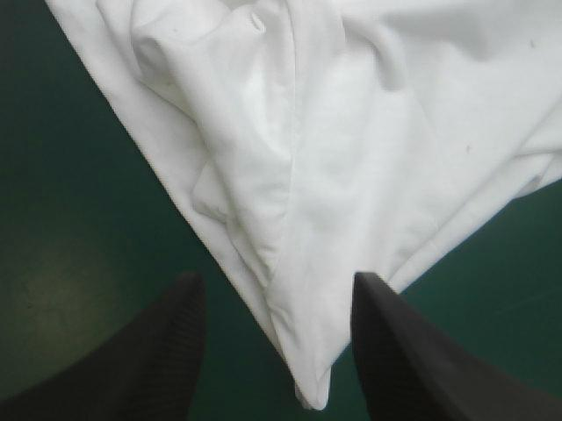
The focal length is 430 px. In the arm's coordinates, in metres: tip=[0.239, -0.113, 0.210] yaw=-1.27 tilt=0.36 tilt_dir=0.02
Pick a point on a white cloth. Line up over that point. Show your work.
White cloth: pixel (330, 139)
Going straight down, the gripper lands at: (258, 244)
Gap right in the image ≈ 0.045 m
Gap up in the image ≈ 0.057 m
Image right, in the arm's axes = (cos(yaw), sin(yaw)) = (cos(-1.27), sin(-1.27)) = (0.296, -0.955)
Image up, in the arm's axes = (-sin(yaw), cos(yaw)) = (0.955, 0.296)
Move = gap right × image right + gap up × image up = 0.045 × (0.296, -0.955) + 0.057 × (0.955, 0.296) = (0.068, -0.026) m
New position = tip + move = (0.239, -0.113) + (0.068, -0.026) = (0.307, -0.139) m
Distance to move = √(0.068² + (-0.026)²) = 0.073 m
Lined up already (within 0.02 m)? 0.073 ≥ 0.02, so no
